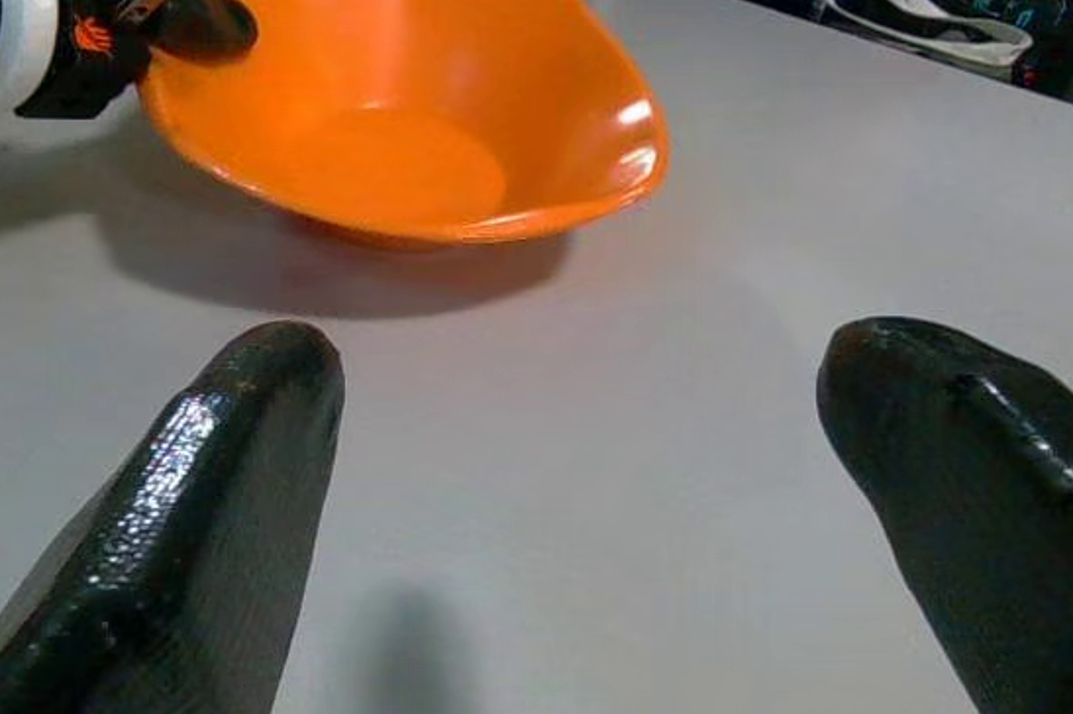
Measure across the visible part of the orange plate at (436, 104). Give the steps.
Physical span ≈ 18.0 cm
Edges: (153, 65), (666, 136)
Apparent span = √((666 - 153)² + (136 - 65)²) = 518 px
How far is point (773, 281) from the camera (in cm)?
30.8
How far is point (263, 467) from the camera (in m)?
0.073
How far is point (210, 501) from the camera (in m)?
0.063
